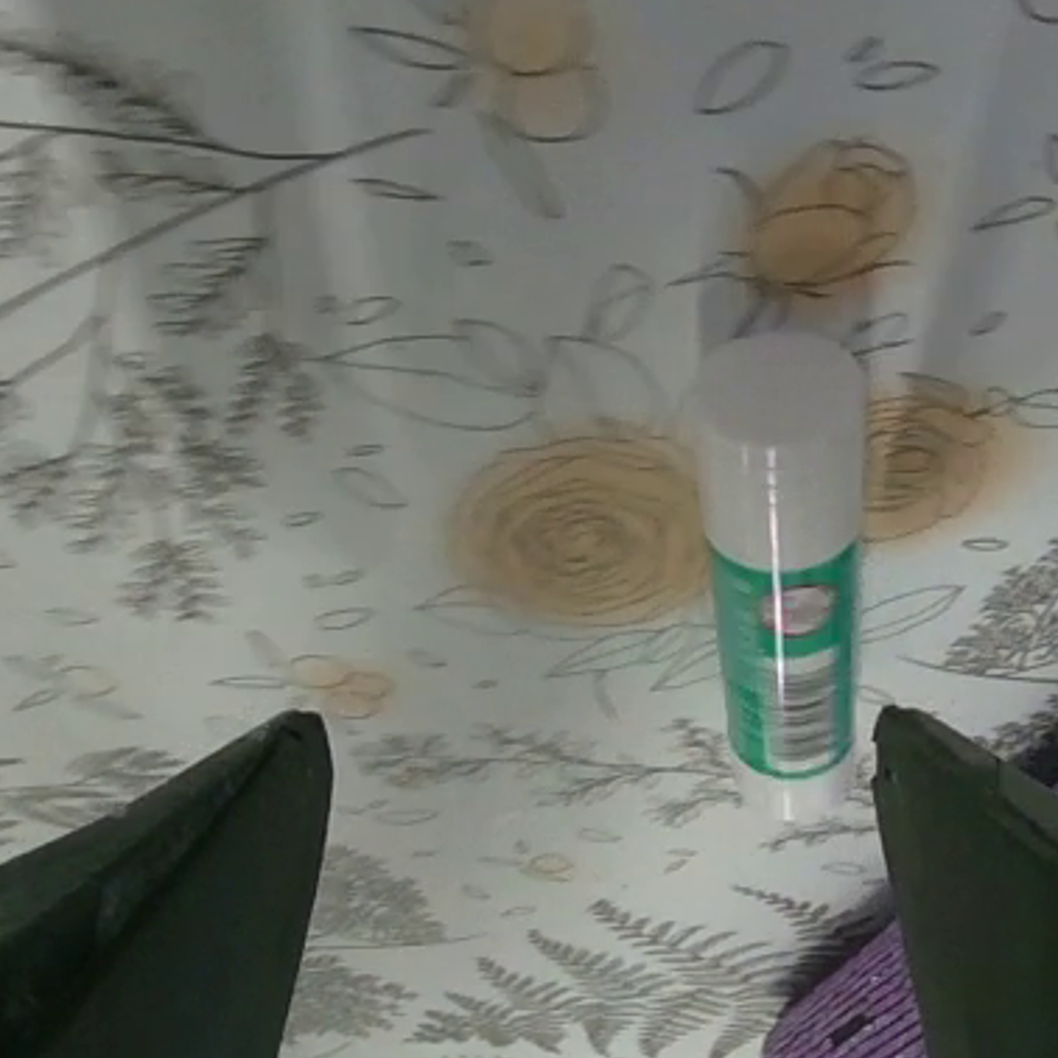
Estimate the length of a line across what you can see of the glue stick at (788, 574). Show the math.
Physical size ≈ 1.9 cm
Edge pixels: (711, 572), (857, 577)
Apparent size = √((857 - 711)² + (577 - 572)²) = 146 px
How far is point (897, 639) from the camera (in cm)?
18.8
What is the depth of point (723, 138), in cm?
12.4
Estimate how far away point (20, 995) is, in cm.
7.1
